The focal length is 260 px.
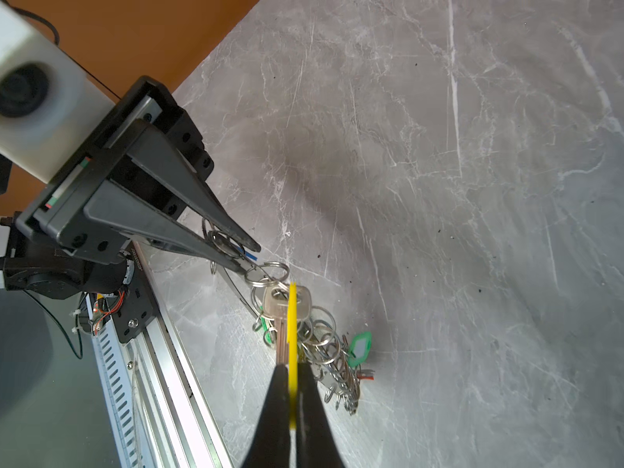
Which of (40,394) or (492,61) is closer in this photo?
(492,61)

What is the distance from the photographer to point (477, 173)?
0.294 meters

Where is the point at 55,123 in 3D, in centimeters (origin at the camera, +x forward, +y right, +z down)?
(8.5, -9.1, -3.6)

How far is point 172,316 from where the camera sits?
0.354m

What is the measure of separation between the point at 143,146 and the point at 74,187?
3.7 cm

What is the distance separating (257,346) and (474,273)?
0.243 meters

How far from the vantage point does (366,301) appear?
11.41 inches

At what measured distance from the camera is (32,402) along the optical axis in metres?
0.382

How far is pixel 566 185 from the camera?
0.882 ft

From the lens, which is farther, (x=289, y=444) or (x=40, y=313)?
(x=40, y=313)

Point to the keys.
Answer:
[277, 305]

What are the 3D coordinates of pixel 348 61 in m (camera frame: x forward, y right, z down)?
(0.388, 0.052, -0.239)

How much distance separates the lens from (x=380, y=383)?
0.872ft

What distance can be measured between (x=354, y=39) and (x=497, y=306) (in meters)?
0.380

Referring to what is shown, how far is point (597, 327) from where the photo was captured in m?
0.235

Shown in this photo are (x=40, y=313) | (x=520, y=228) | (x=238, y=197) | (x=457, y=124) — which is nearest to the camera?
(x=520, y=228)

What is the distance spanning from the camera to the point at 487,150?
0.298 metres

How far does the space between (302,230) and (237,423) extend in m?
0.217
